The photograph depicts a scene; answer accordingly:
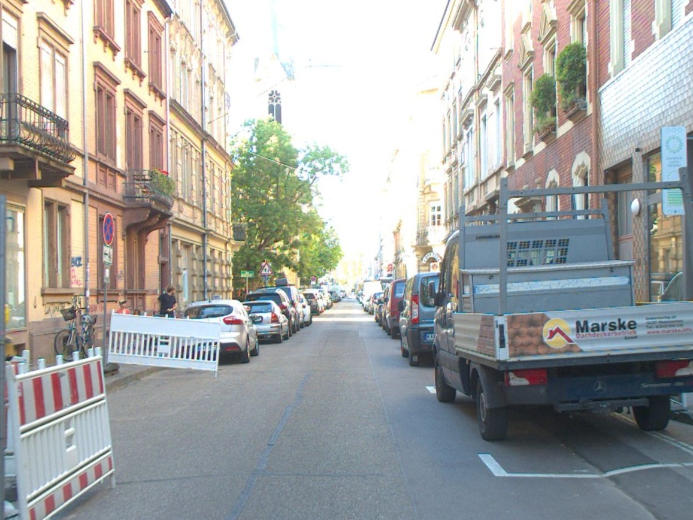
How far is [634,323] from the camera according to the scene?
8.90 m

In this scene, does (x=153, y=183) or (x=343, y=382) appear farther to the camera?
(x=153, y=183)

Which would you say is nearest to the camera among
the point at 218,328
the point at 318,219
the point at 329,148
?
the point at 218,328

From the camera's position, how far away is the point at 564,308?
351 inches

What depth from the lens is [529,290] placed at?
10.9 metres

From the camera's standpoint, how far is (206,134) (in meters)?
44.1

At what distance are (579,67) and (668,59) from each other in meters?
5.76

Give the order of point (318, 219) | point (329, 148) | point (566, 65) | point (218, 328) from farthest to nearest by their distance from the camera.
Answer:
1. point (318, 219)
2. point (329, 148)
3. point (566, 65)
4. point (218, 328)

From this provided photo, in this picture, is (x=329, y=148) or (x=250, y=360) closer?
(x=250, y=360)

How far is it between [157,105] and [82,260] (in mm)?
11160

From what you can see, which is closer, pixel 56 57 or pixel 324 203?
pixel 56 57

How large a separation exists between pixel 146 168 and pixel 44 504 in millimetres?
26775

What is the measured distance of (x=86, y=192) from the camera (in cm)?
2459

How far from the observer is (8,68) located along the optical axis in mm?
20060

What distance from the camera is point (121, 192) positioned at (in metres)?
28.6

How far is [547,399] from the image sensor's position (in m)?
10.2

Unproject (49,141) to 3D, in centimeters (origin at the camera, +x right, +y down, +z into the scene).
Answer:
(-668, -254, 2184)

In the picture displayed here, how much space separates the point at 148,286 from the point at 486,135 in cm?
1456

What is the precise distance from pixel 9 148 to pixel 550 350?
38.6 feet

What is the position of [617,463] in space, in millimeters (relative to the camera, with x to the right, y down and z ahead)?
(2384, 1705, 8464)

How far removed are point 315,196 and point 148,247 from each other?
44.5 meters

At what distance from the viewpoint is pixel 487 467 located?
8.35 metres

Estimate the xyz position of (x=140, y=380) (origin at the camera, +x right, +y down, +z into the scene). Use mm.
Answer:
(-3924, 2183, 18357)
